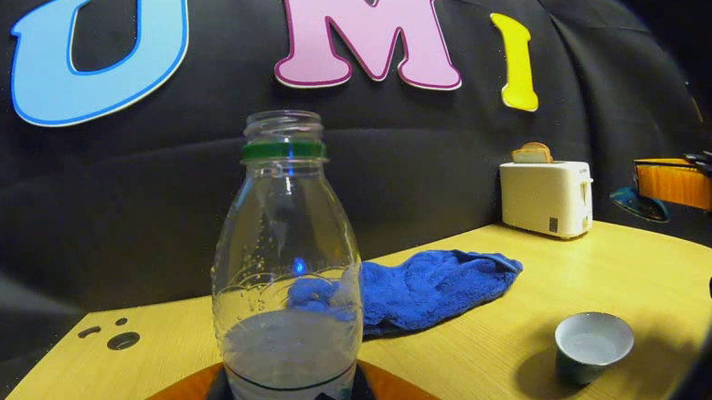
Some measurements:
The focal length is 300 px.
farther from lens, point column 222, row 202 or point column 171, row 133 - Point column 222, row 202
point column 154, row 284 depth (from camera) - 32.7 cm
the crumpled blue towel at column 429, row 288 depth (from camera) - 34.9 cm
